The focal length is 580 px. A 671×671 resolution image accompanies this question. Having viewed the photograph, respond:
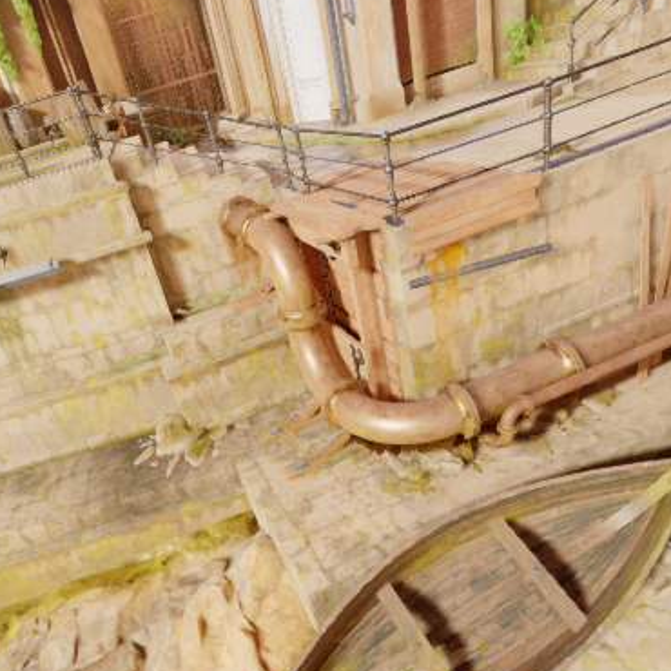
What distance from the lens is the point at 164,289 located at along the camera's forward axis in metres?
9.68

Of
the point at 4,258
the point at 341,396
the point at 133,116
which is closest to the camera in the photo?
the point at 341,396

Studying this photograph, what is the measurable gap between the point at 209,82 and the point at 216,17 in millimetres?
1507

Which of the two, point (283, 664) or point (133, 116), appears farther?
point (133, 116)

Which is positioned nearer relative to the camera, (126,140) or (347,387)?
(347,387)

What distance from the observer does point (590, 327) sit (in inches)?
344

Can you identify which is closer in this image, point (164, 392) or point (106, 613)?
point (106, 613)

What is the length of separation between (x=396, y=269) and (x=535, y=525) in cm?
355

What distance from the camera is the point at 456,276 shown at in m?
7.33

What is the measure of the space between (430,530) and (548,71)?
9159 millimetres

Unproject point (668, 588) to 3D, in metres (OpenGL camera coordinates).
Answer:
(3.57, -2.81, -6.87)

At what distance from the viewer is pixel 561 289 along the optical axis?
27.0 feet

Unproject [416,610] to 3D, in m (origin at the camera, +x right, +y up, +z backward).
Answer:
(0.93, -3.34, -7.04)

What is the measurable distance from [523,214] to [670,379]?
3638 millimetres

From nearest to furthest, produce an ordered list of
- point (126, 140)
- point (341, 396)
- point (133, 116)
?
1. point (341, 396)
2. point (126, 140)
3. point (133, 116)

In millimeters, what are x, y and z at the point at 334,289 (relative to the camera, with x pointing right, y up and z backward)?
(-77, 659, -8832)

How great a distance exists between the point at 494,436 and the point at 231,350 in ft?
13.9

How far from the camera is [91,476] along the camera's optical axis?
9103 mm

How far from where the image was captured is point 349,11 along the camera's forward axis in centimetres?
1137

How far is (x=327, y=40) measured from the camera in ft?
39.4

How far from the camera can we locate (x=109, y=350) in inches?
372

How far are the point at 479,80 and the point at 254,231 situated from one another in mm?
6945

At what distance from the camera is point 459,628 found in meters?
6.93
